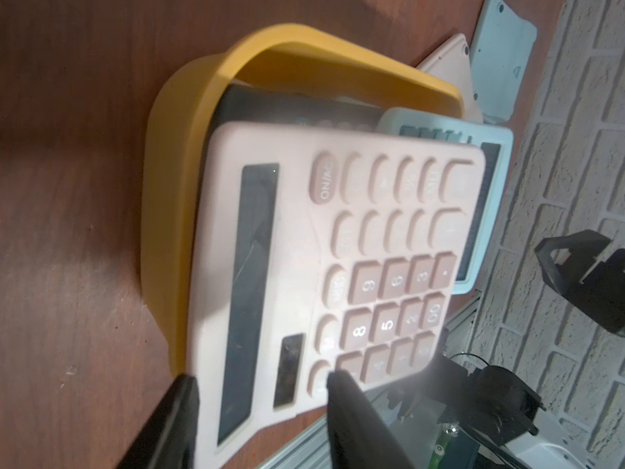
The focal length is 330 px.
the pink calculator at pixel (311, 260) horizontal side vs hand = right
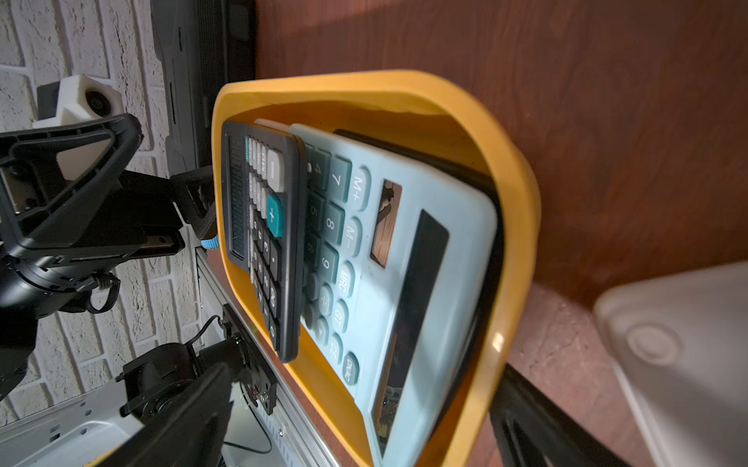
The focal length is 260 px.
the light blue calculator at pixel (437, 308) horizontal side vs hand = right
